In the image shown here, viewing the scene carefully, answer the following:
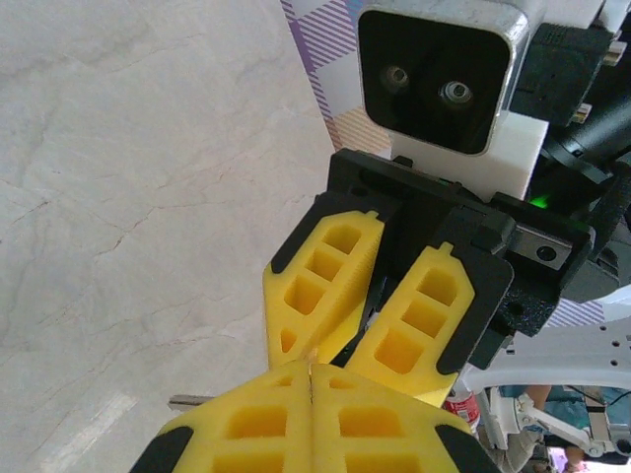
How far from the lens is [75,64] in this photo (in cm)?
28.1

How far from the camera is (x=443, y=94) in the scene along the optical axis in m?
0.105

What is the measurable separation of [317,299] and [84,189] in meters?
0.225

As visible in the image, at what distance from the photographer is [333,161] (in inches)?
5.90

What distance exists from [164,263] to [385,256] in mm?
223

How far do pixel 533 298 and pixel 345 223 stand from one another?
74 millimetres

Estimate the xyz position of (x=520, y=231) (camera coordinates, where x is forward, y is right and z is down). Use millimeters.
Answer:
(134, 73, -2)

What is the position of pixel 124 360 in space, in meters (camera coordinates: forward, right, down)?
(0.268, -0.129, 0.085)

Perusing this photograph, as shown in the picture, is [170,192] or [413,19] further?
[170,192]

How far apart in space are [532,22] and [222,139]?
35.7cm

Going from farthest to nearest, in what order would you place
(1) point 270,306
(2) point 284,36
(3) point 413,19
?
(2) point 284,36
(1) point 270,306
(3) point 413,19

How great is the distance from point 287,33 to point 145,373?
52.8 cm

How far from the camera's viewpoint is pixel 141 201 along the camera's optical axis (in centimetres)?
30.7

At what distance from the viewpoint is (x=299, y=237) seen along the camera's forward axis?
0.127 meters

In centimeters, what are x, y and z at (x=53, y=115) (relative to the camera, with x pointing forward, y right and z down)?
(26.0, -17.4, -8.3)

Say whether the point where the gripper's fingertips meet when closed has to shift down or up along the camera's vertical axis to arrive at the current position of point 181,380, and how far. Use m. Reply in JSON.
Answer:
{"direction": "down", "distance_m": 0.078}

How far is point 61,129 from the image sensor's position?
26.2cm

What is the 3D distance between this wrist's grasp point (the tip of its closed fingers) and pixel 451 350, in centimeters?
3.7

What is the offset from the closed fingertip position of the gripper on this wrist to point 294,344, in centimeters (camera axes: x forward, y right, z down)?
(1.4, -0.5, -0.6)

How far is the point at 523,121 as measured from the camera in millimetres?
117

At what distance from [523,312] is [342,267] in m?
0.075

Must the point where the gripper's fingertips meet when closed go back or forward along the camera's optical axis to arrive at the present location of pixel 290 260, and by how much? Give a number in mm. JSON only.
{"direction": "forward", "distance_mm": 30}

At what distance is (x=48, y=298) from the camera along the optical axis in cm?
23.5

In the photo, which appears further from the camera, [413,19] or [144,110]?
[144,110]

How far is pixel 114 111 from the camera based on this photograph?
0.990 ft

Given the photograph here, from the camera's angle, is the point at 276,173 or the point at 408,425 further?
the point at 276,173

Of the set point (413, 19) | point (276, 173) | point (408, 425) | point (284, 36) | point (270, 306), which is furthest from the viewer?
point (284, 36)
